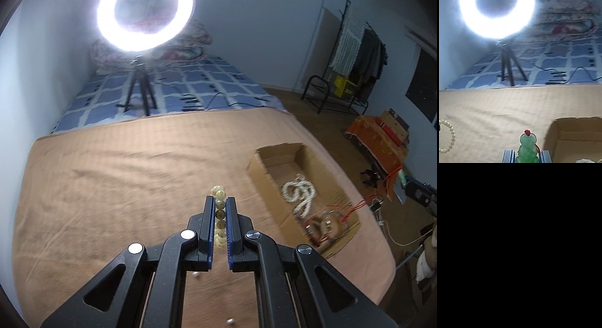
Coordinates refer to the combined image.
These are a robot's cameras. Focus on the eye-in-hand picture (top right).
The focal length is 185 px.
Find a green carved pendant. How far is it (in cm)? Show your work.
Location: (527, 154)
Endpoints: (517, 151), (539, 152)
Size in pixels = √((539 − 517)² + (152 − 151)²) = 22 px
Actual size ≈ 1.5 cm
Depth = focal length × actual size ÷ size in pixels = 185 × 1.5 ÷ 22 = 12.6 cm
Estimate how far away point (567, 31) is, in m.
1.085
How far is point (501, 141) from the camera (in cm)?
47.4
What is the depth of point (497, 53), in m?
1.203
